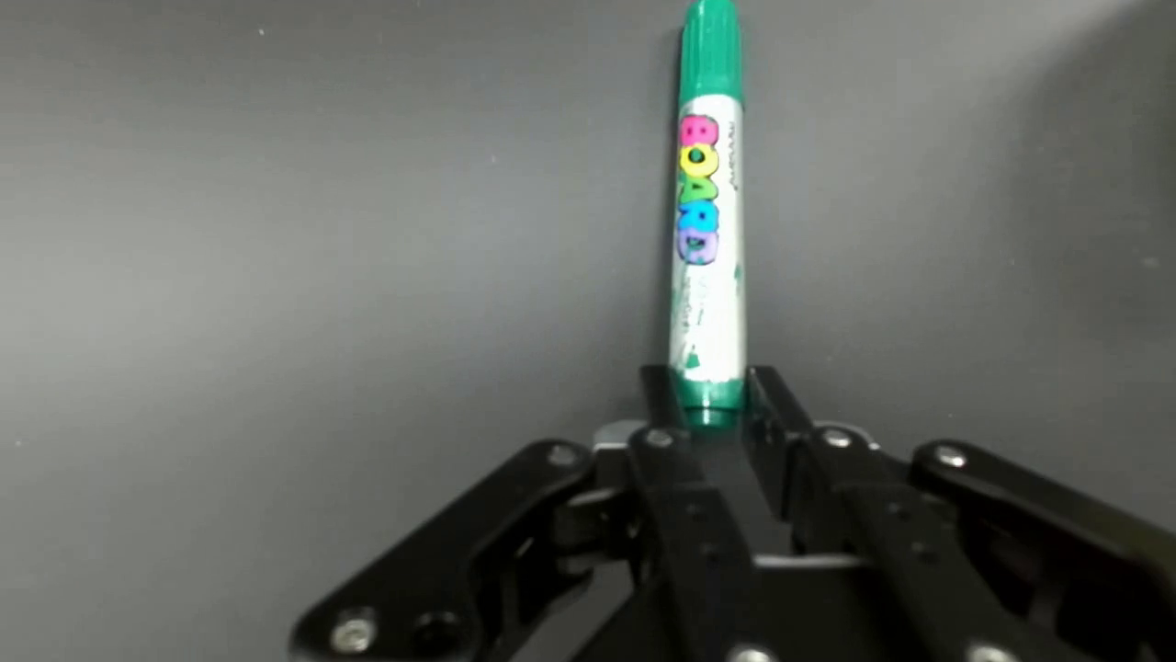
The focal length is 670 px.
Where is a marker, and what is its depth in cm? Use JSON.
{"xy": [708, 315], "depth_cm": 17.1}
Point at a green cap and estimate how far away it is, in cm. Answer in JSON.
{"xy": [712, 61], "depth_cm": 18.4}
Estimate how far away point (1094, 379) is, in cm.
18.9
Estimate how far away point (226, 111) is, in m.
0.20
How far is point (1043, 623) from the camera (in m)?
0.10
